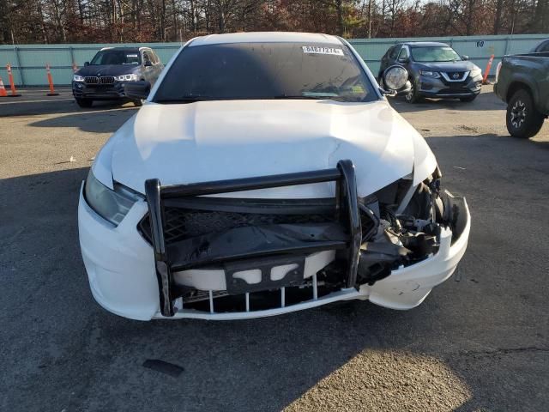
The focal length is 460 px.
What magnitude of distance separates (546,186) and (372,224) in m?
4.23

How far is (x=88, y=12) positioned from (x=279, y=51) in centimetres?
3459

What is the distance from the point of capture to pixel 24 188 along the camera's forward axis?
18.0 feet

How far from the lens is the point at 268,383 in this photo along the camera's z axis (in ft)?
7.55

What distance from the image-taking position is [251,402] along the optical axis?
2184 mm

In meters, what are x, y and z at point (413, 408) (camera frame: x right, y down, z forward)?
(0.65, 0.95, 2.13)

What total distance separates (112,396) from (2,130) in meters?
9.10

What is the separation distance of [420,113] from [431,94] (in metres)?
1.42

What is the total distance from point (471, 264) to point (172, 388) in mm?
2388

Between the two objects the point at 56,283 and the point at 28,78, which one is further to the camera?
the point at 28,78

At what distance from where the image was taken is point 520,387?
223cm

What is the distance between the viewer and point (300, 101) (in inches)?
131

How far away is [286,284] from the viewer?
2.15 m

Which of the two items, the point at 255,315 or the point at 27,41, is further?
the point at 27,41

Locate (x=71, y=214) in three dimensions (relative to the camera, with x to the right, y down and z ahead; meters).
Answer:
(-2.06, 0.08, 4.61)

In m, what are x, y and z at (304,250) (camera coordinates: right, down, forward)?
(0.13, 0.20, 2.04)

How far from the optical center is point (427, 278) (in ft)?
7.68

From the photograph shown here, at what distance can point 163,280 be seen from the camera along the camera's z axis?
2.03 metres

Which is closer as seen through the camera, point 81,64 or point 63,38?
point 81,64

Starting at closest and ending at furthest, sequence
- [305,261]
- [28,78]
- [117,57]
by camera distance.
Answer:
[305,261], [117,57], [28,78]

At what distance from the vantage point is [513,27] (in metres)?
35.9

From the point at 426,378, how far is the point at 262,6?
3377 centimetres

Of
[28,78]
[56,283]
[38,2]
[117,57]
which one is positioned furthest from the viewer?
[38,2]
